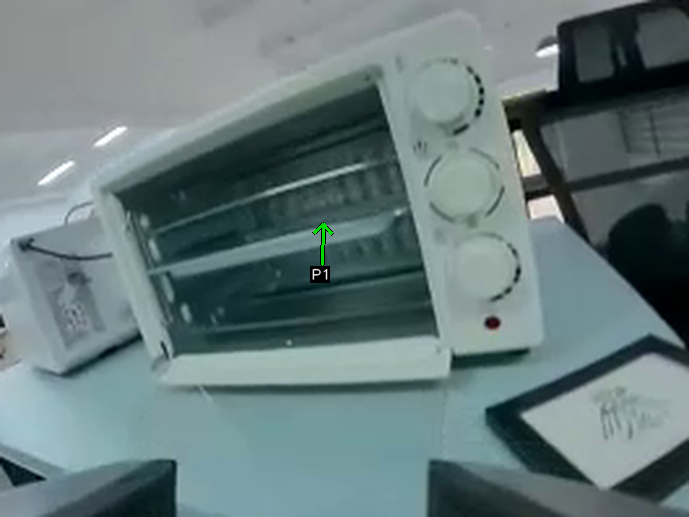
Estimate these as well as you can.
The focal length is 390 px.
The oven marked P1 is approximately twenty-five centimetres in width.
